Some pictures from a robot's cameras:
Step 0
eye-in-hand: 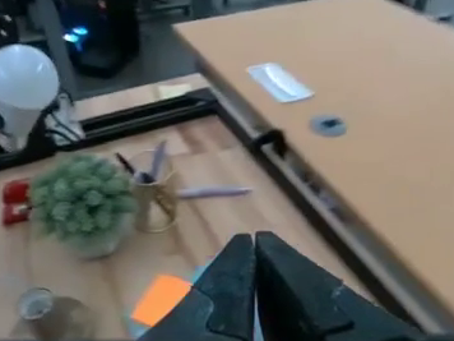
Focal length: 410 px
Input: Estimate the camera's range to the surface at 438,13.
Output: 2833 millimeters
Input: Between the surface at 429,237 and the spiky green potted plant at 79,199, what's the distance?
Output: 509 millimeters
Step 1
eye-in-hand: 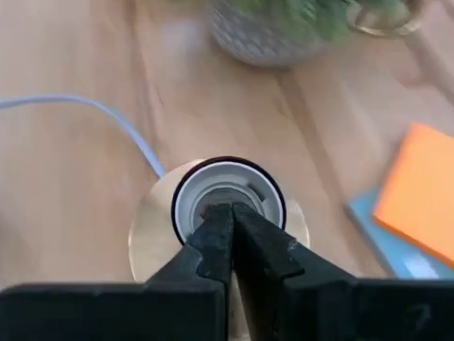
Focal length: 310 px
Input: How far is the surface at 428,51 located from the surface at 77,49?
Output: 267 millimeters
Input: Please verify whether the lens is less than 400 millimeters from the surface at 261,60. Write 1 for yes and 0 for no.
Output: 1
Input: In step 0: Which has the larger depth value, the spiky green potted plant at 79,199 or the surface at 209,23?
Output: the surface at 209,23
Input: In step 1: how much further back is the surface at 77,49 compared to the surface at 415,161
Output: 32 millimeters
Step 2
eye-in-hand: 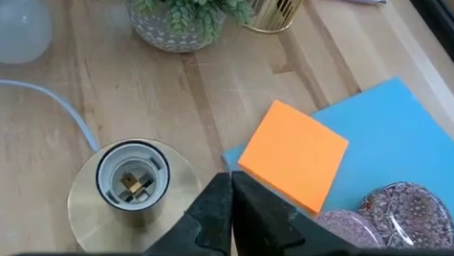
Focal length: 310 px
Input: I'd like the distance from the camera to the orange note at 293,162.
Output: 265 millimeters
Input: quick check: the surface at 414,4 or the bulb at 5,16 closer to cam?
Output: the bulb at 5,16
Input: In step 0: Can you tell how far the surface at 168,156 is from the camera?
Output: 785 millimeters
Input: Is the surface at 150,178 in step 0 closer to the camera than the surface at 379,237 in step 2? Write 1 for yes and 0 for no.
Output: 0
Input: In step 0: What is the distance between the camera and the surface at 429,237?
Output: 629 millimeters
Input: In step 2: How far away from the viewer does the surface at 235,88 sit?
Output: 298 millimeters
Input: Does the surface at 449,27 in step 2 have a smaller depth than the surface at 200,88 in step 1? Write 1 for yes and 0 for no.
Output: 0
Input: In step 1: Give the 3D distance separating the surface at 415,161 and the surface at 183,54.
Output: 170 millimeters
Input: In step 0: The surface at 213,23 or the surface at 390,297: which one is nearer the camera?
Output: the surface at 390,297
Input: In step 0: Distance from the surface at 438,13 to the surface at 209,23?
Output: 2217 millimeters
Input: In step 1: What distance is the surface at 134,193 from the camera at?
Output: 183 millimeters
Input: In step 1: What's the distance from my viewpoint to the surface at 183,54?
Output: 228 millimeters
